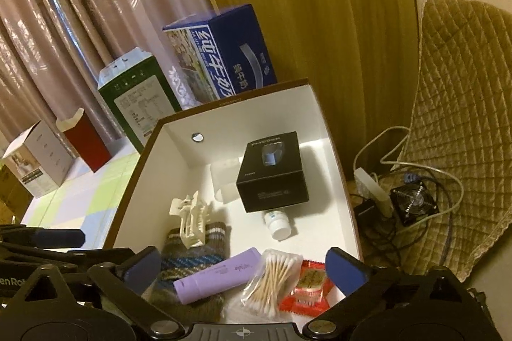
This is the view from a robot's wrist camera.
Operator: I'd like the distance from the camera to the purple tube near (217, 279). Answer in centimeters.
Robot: 28.1 cm.
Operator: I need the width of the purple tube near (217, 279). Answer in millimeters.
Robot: 32 mm.
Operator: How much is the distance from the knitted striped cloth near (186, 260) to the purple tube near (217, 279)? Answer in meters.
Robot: 0.063 m.
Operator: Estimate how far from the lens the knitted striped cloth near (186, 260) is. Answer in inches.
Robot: 12.8 in.
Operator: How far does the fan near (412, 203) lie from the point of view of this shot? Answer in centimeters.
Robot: 59.5 cm.
